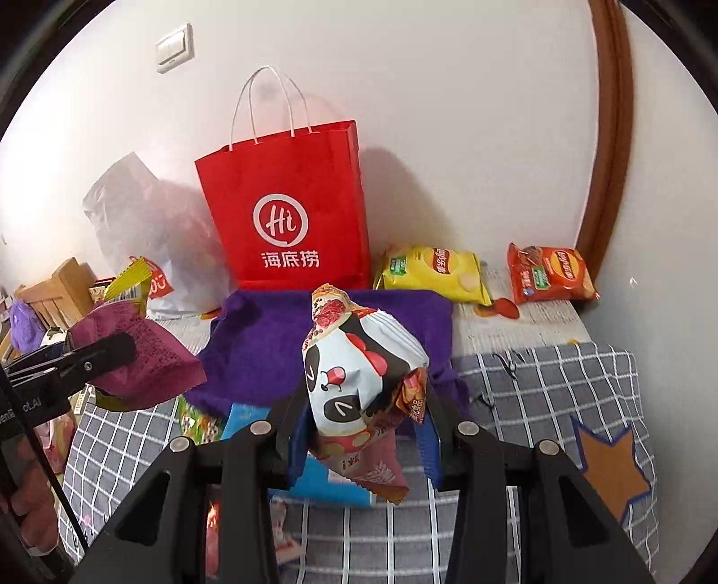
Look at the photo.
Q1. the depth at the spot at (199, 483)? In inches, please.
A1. The spot at (199, 483) has a depth from the camera of 2.2 inches.

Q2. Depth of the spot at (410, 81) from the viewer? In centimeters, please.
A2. Seen from the camera, the spot at (410, 81) lies at a depth of 31.9 centimeters.

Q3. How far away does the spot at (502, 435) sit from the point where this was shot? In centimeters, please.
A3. From where the picture was taken, the spot at (502, 435) is about 25.9 centimeters away.

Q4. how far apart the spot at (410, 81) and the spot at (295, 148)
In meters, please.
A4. As the crow flies, the spot at (410, 81) to the spot at (295, 148) is 0.223 meters.

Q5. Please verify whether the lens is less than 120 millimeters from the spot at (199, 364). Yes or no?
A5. No

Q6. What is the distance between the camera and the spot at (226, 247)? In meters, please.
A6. In this image, the depth of the spot at (226, 247) is roughly 0.401 meters.

